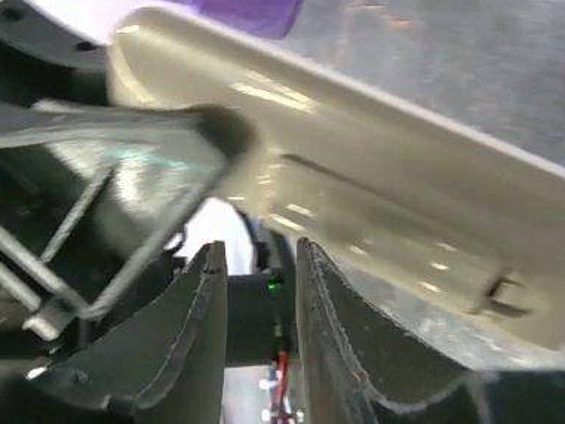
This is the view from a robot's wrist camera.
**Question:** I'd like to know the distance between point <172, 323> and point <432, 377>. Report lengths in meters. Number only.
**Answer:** 0.039

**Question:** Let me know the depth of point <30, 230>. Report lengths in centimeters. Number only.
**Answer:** 19.2

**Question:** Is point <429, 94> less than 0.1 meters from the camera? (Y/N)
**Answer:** N

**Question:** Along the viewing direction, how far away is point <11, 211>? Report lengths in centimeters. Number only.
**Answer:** 19.2

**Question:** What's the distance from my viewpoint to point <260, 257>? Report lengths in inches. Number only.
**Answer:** 19.9

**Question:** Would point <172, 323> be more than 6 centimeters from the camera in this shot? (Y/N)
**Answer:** Y

